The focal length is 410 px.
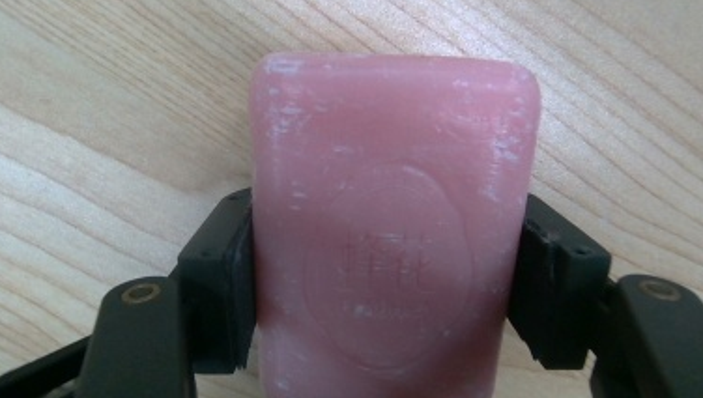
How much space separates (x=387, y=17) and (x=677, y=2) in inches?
2.52

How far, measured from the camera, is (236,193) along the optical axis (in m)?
0.099

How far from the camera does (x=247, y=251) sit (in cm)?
7.2

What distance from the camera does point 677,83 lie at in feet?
0.308

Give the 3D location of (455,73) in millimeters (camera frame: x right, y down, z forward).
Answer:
(15, -19, 60)

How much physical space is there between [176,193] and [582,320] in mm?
91

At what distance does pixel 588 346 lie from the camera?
7.0 centimetres

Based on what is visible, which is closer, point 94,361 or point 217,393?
point 94,361

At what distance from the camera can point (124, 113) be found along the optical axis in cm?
9.6

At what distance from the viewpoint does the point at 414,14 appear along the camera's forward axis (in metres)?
0.090

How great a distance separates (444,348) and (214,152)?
0.068 m

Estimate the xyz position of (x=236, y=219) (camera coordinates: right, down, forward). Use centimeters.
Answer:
(-2.1, 0.4, 7.4)

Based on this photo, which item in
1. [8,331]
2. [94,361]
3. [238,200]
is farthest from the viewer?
[8,331]

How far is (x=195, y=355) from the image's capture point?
66 mm

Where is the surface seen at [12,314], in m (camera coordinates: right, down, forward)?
(-0.092, 0.032, 0.110)

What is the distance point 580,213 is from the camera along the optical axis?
10.2 centimetres

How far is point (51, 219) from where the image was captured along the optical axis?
103 mm

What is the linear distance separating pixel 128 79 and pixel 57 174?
0.031 meters

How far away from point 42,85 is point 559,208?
0.420 ft

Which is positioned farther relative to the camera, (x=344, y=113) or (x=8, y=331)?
(x=8, y=331)

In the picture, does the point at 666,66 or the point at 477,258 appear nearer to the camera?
the point at 477,258

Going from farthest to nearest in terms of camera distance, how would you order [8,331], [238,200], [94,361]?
[8,331], [238,200], [94,361]

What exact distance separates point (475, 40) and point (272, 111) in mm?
55
